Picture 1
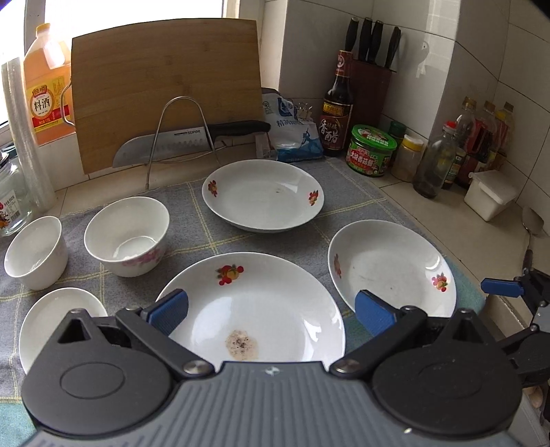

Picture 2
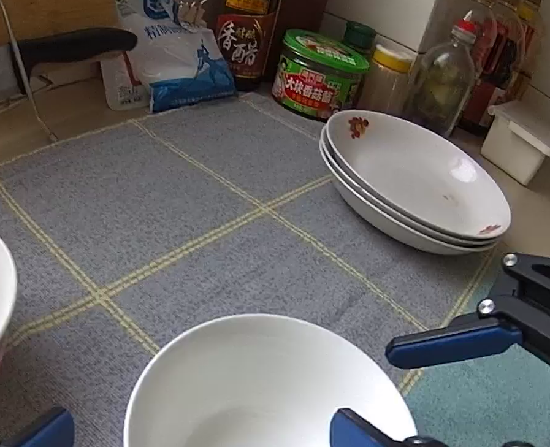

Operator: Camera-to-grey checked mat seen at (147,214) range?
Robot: Roughly 31.4 cm.
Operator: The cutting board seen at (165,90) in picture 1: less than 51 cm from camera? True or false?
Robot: True.
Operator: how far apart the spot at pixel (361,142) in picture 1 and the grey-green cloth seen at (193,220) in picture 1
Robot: Roughly 37.0 cm.
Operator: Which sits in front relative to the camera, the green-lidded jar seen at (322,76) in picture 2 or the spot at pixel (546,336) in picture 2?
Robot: The spot at pixel (546,336) in picture 2.
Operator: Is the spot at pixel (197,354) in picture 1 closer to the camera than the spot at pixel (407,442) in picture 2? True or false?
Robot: False.
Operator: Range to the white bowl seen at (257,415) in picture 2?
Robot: Roughly 18.3 cm.
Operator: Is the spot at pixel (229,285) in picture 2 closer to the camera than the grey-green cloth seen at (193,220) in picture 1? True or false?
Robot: True.
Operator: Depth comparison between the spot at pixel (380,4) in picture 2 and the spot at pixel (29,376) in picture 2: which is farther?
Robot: The spot at pixel (380,4) in picture 2.
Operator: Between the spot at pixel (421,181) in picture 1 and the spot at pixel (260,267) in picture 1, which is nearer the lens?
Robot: The spot at pixel (260,267) in picture 1.
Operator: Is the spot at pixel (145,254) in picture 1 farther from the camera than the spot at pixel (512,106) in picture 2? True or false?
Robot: False.
